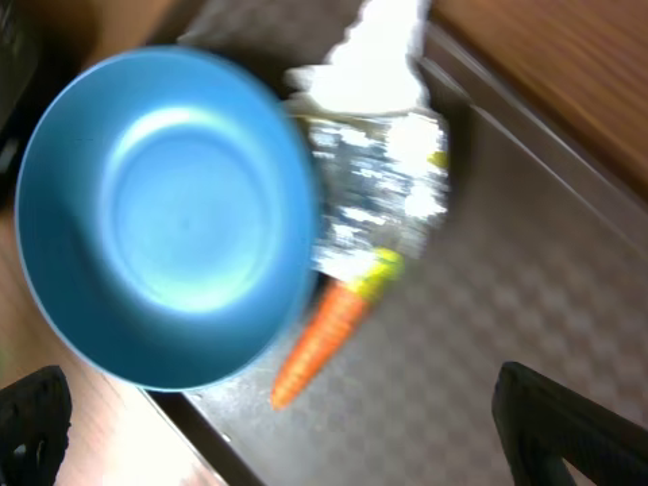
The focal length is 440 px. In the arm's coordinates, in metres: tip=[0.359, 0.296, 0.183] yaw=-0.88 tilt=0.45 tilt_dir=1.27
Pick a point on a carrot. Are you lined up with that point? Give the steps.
Carrot: at (346, 301)
Where the gripper would land: (345, 287)
Offset right in the picture ≈ 0.001 m
Offset up in the picture ≈ -0.008 m
Picture right, in the arm's axes = (cos(yaw), sin(yaw)) = (cos(-0.88), sin(-0.88)) = (0.637, -0.771)
Picture up, in the arm's axes = (-sin(yaw), cos(yaw)) = (0.771, 0.637)
Move = offset right × picture right + offset up × picture up = 0.001 × (0.637, -0.771) + (-0.008) × (0.771, 0.637) = (-0.006, -0.006) m
Target = tip + move = (0.359, 0.296) + (-0.006, -0.006) = (0.353, 0.290) m
Distance to move = √((-0.006)² + (-0.006)²) = 0.008 m
Lined up (within 0.02 m)? 0.008 < 0.02, so yes
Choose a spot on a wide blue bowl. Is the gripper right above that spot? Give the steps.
Wide blue bowl: at (169, 213)
Where the gripper would land: (345, 287)
Offset right in the picture ≈ -0.123 m
Offset up in the picture ≈ 0.042 m
Picture right, in the arm's axes = (cos(yaw), sin(yaw)) = (cos(-0.88), sin(-0.88)) = (0.637, -0.771)
Picture up, in the arm's axes = (-sin(yaw), cos(yaw)) = (0.771, 0.637)
Move = offset right × picture right + offset up × picture up = -0.123 × (0.637, -0.771) + 0.042 × (0.771, 0.637) = (-0.046, 0.122) m
Target = tip + move = (0.359, 0.296) + (-0.046, 0.122) = (0.313, 0.418) m
Distance to move = √((-0.046)² + 0.122²) = 0.130 m
Lined up (within 0.02 m)? 0.130 ≥ 0.02, so no
